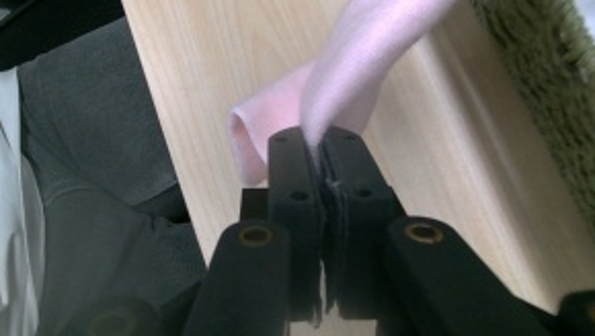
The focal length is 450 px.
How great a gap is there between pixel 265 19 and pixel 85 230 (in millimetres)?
232

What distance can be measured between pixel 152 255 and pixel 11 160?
134 millimetres

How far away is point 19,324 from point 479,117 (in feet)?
1.089

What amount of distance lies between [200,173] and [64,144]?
0.185 metres

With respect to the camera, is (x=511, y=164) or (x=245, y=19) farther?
(x=245, y=19)

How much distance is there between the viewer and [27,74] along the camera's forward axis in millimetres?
375

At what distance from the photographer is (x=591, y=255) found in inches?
7.58

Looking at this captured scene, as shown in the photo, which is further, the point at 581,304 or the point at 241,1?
the point at 241,1

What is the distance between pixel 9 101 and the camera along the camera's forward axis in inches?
14.24

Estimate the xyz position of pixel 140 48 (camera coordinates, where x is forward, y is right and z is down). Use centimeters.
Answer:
(25.1, -9.2, -7.0)

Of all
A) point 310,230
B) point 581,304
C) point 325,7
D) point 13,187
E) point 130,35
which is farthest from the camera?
point 130,35

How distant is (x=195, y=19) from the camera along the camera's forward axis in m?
0.241

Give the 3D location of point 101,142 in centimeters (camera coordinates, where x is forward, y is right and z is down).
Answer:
(36.0, -16.3, -2.1)

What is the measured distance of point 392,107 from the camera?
0.214 m

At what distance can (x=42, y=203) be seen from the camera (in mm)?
344

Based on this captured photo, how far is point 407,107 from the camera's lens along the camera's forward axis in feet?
0.695

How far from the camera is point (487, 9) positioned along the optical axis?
18.7 centimetres
